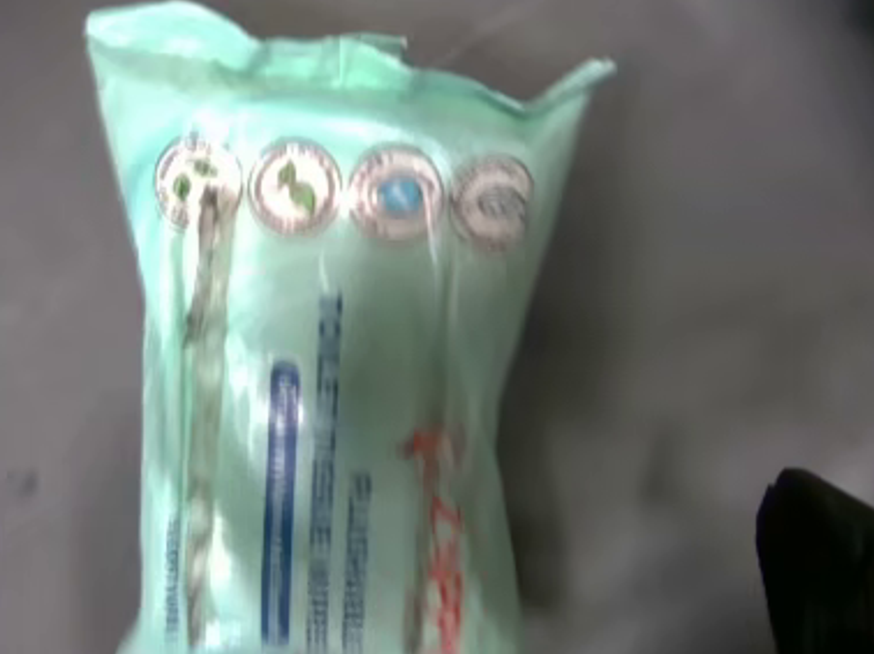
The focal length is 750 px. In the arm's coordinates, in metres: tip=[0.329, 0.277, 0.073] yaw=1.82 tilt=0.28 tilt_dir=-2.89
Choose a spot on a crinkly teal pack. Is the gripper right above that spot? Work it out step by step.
Crinkly teal pack: at (343, 181)
Where the gripper would land: (373, 477)
Error right in the image: about -0.005 m
Error up in the image: about 0.041 m
Image right, in the arm's axes = (cos(yaw), sin(yaw)) = (cos(1.82), sin(1.82)) = (-0.247, 0.969)
Image up, in the arm's axes = (-sin(yaw), cos(yaw)) = (-0.969, -0.247)
Move = error right * image right + error up * image up = -0.005 * (-0.247, 0.969) + 0.041 * (-0.969, -0.247) = (-0.038, -0.015) m
Goal = tip + move = (0.329, 0.277) + (-0.038, -0.015) = (0.291, 0.262) m
Distance to move = sqrt((-0.038)^2 + (-0.015)^2) = 0.041 m
Lined up (within 0.02 m)? 0.041 >= 0.02, so no
